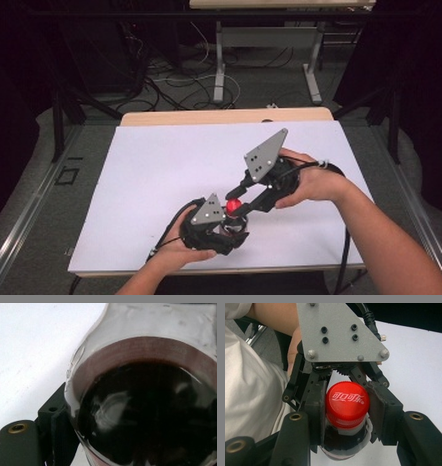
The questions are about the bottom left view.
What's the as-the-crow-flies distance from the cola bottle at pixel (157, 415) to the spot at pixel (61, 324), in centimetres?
~34.4 centimetres

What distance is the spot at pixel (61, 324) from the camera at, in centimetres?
~36.8 centimetres

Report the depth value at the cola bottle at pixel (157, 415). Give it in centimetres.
~6.2 centimetres

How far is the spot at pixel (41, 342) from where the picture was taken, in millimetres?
~339 millimetres

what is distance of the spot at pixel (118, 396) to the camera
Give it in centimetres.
~6.7 centimetres

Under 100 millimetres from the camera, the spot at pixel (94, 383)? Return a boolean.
true

